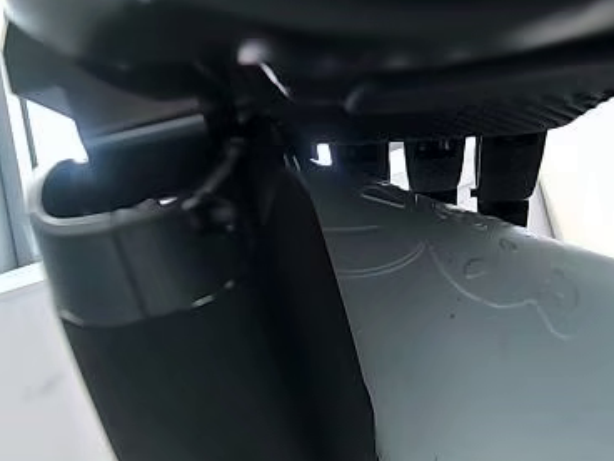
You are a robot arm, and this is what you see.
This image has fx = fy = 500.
> For this image, determine the depth of point (366, 306).
A. 142 millimeters B. 36 millimeters C. 90 millimeters D. 57 millimeters
C
> Please estimate how far point (494, 298) lies from point (533, 333). Report lengths in millimeters. A rough figure will do.
11 millimeters.
> Let me check the distance from point (65, 101) to point (454, 281).
A. 34 millimeters B. 69 millimeters C. 142 millimeters
B
> Given 52 millimeters, is point (494, 298) nearer the camera than that?
A. No B. Yes
A
> I want the one farther from the camera, point (65, 101) or point (454, 281).
A. point (65, 101) B. point (454, 281)
B
> Less than 73 millimeters from the camera: is that where point (533, 333) is?
A. No B. Yes
A
> Which is closest to the camera between point (459, 358) and point (144, 309)?
A. point (459, 358) B. point (144, 309)
B
